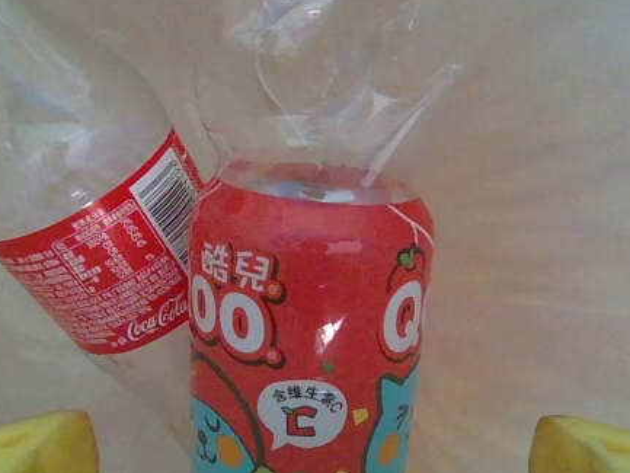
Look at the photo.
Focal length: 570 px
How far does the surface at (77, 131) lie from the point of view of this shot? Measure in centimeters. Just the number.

14.3

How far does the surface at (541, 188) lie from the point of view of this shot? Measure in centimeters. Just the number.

30.5

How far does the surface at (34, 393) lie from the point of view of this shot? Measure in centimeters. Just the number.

23.8

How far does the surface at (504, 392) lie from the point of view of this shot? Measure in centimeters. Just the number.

27.6

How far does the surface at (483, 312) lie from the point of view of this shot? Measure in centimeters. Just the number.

28.3

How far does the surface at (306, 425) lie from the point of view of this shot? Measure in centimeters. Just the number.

13.0

